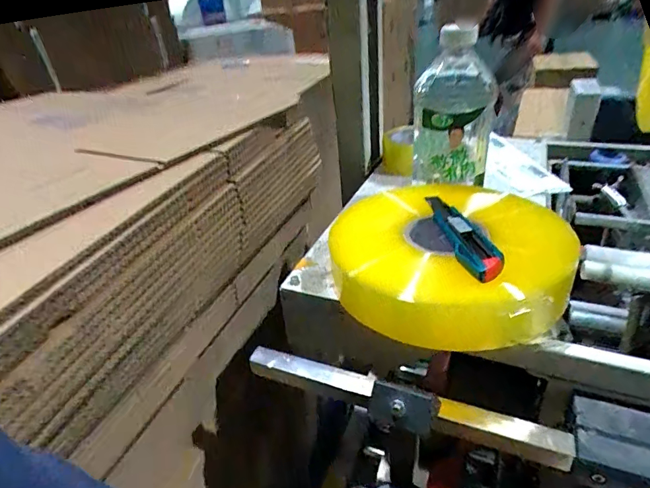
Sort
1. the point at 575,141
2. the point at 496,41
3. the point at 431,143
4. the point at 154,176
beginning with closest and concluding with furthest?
the point at 154,176 < the point at 431,143 < the point at 575,141 < the point at 496,41

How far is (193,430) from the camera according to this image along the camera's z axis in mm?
531

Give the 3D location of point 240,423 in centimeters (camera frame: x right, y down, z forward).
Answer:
(-14.0, 29.9, 70.5)

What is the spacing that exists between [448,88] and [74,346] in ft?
1.435

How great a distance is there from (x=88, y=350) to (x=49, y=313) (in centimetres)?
4.0

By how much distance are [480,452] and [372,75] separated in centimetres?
66.6

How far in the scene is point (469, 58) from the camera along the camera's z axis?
20.01 inches

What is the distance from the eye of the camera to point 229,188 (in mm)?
459

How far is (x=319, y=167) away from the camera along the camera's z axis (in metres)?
0.687

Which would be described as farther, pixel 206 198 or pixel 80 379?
pixel 206 198

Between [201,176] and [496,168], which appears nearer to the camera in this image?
[201,176]

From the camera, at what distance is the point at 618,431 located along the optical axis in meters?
0.341

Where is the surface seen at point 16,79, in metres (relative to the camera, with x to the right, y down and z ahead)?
(-0.651, -0.346, 0.892)

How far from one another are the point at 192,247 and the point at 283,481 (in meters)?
0.519

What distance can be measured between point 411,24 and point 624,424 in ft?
2.441

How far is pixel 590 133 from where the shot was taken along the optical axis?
75.6 cm

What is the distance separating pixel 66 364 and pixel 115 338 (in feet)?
0.132

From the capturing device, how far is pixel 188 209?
39.8cm

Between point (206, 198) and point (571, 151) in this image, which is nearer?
point (206, 198)

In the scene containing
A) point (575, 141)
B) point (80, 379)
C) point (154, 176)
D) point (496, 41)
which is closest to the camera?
point (80, 379)

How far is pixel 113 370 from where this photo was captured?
32.6 cm

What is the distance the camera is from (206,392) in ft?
1.714

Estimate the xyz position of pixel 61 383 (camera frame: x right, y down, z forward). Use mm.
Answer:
(-172, 91, 276)
